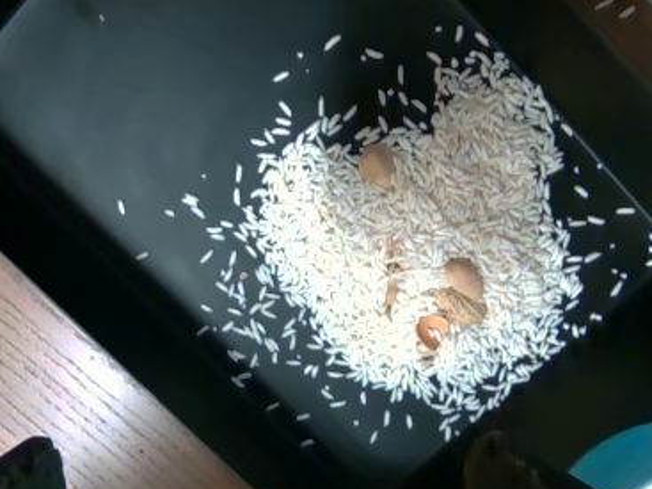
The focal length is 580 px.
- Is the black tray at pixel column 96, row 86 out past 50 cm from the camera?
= no
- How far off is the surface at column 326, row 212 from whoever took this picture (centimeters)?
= 22.7
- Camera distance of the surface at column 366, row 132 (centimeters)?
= 22.5
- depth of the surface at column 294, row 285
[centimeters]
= 23.4
